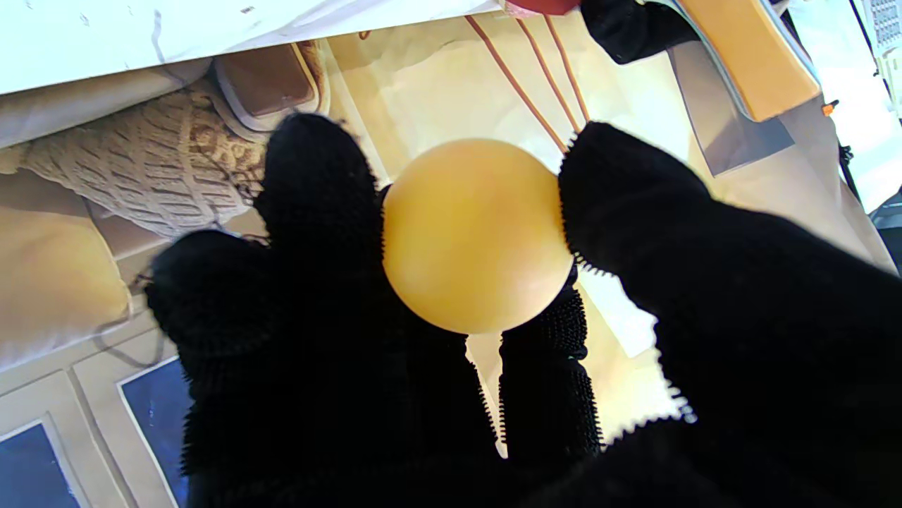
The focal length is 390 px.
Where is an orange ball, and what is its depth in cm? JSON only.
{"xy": [477, 259], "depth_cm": 8.7}
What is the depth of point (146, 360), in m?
0.391
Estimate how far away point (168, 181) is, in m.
0.417
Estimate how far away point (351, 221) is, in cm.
8.0
